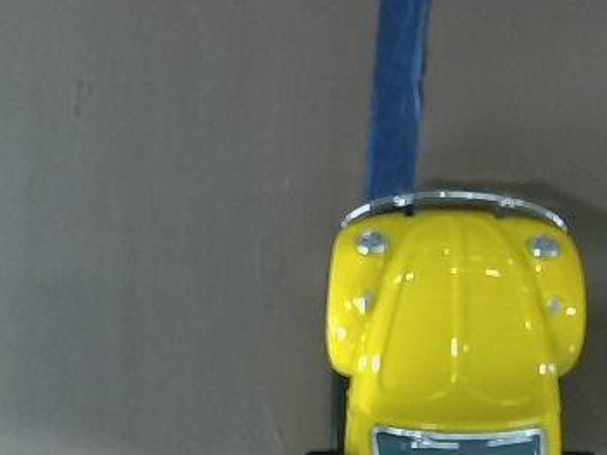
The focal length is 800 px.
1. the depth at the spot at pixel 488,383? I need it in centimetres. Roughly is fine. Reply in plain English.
Looks like 13 cm.
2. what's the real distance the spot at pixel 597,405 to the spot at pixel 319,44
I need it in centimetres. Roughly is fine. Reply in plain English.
Just about 9 cm.
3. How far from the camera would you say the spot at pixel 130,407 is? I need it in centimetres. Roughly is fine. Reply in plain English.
Somewhere near 17 cm.
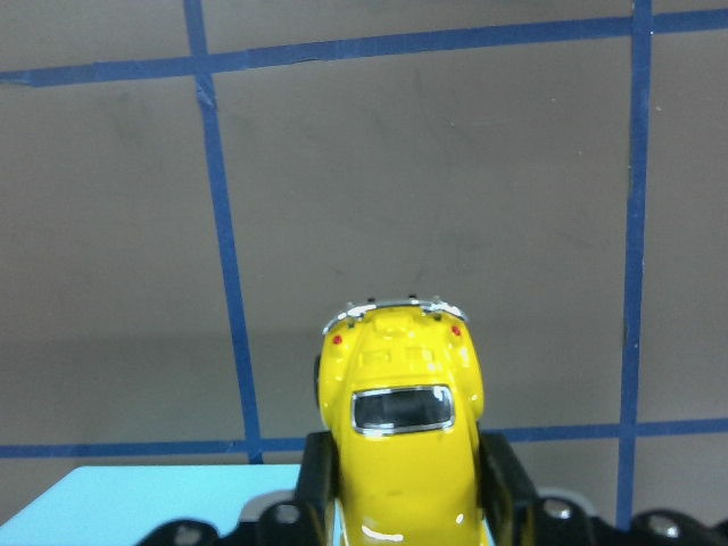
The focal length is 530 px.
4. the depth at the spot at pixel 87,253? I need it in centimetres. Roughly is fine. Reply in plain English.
Looks like 33 cm.
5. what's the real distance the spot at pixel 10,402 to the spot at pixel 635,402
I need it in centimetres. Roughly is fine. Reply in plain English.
Just about 41 cm.
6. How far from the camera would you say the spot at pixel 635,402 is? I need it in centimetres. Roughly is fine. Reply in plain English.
Somewhere near 32 cm.
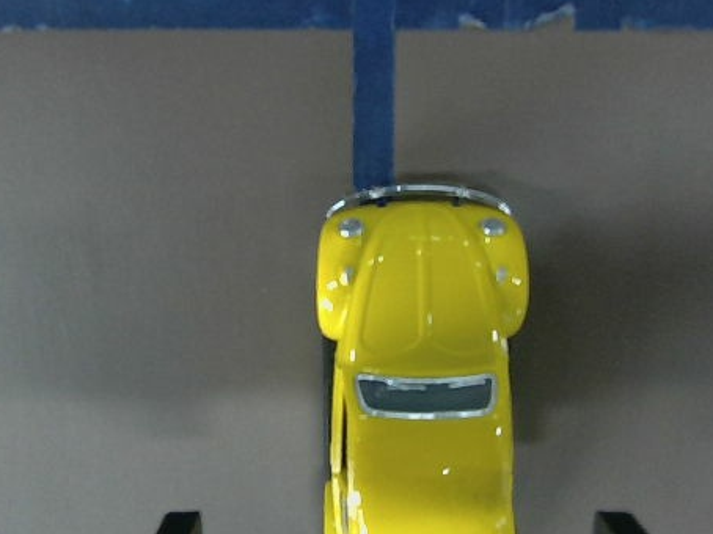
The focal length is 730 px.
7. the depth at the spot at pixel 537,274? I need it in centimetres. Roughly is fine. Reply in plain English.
Looks like 19 cm.
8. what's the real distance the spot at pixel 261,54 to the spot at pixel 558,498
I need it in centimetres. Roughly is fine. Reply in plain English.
Just about 14 cm.
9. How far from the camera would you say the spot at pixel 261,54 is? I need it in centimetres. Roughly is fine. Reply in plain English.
Somewhere near 17 cm.
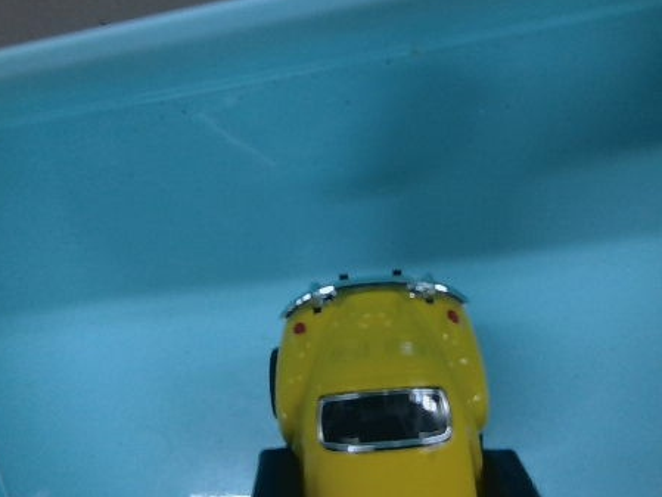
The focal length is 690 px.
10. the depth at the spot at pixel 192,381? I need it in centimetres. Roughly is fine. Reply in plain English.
Looks like 23 cm.
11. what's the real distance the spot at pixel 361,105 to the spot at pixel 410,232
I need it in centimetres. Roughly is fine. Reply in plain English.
Just about 4 cm.
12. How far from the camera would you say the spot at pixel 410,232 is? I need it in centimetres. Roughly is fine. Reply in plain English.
Somewhere near 20 cm.
